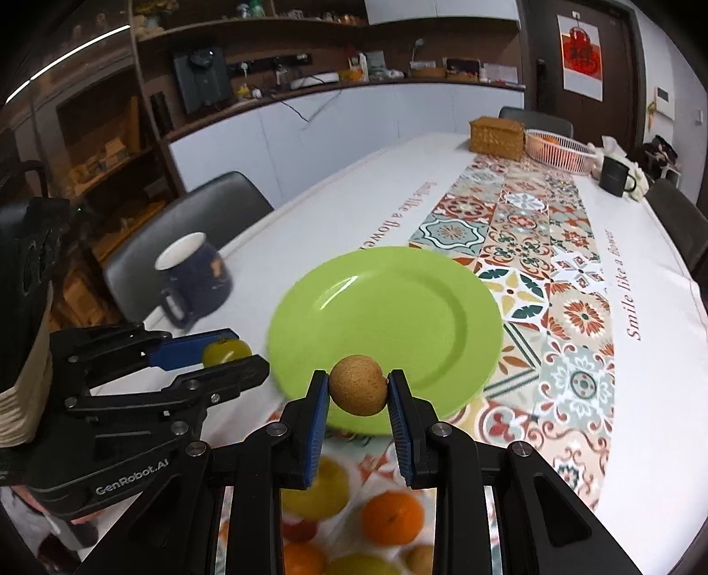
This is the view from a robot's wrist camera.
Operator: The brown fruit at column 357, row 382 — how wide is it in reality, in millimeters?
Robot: about 23 mm
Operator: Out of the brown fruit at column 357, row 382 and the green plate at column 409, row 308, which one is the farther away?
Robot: the green plate
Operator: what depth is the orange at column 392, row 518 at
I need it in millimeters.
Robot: about 122 mm
